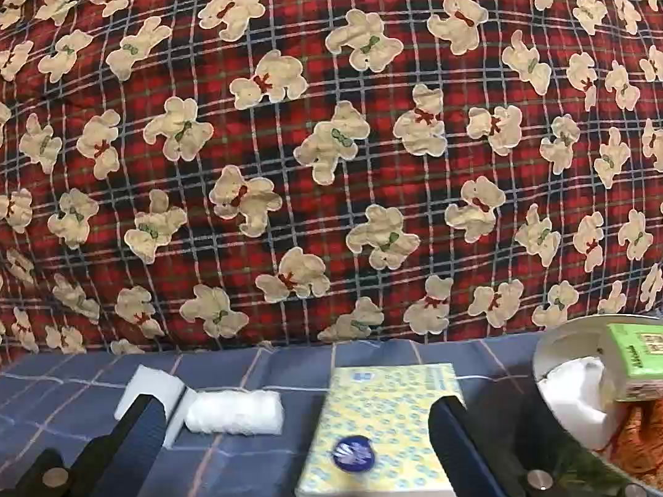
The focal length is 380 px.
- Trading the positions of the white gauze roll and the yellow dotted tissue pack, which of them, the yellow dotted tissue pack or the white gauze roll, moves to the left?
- the yellow dotted tissue pack
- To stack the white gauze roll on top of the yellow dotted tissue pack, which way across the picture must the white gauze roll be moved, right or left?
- right
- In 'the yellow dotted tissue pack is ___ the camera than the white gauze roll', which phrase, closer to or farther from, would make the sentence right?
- closer to
